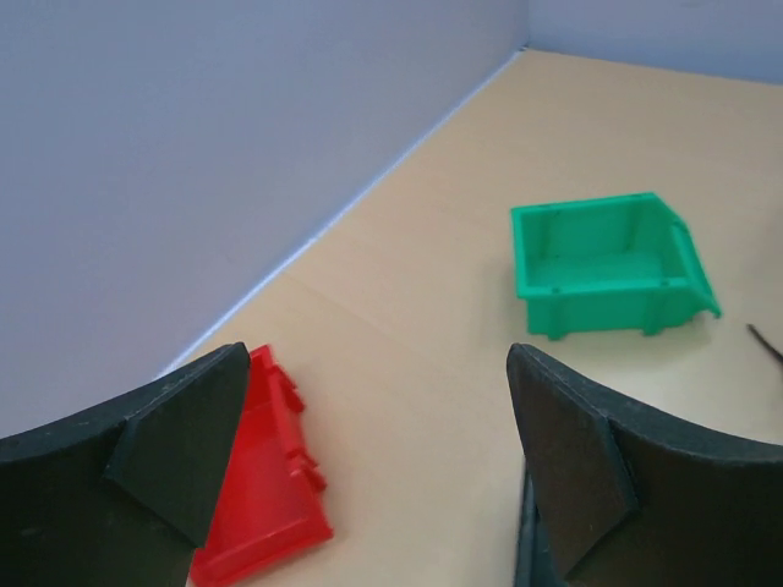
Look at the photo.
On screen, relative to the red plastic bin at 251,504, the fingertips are higher.
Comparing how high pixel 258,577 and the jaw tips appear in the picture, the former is lower.
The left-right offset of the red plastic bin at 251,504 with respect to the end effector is 13.0 cm left.
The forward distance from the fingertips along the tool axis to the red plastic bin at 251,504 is 5.2 cm.
